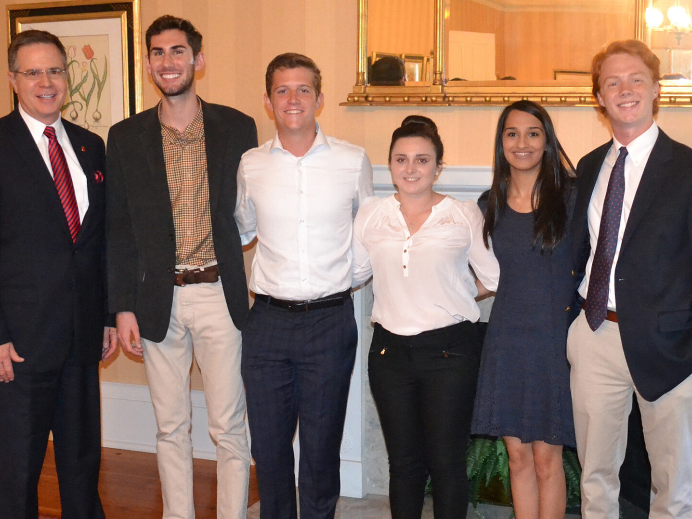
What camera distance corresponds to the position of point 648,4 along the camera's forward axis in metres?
2.88

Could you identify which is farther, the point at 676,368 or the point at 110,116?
the point at 110,116

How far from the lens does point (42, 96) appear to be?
8.33 ft

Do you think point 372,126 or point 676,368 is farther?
point 372,126

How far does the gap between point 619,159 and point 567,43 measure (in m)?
0.91

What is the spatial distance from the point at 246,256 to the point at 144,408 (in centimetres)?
98

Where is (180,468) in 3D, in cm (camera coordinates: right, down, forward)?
(-60, 76, 279)

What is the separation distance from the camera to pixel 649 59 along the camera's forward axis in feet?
7.46

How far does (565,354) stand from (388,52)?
1.52m

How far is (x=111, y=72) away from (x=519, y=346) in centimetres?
247

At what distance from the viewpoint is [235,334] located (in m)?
2.71

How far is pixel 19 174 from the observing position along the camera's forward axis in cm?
248

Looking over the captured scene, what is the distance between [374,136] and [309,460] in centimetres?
144

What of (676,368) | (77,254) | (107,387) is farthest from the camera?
(107,387)

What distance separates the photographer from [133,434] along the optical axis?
3970mm

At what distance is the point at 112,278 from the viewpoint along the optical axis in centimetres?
266

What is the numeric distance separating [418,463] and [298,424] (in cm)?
56

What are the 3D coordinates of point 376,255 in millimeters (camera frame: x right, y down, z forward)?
(99, -11, 2438)

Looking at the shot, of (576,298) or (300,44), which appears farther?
(300,44)

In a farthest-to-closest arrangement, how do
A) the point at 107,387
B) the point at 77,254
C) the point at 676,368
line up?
the point at 107,387 → the point at 77,254 → the point at 676,368

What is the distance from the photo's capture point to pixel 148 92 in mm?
3734

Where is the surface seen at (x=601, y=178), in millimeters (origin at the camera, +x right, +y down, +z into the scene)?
(797, -253, 2360)

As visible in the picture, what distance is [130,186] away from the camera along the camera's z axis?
2.65 metres
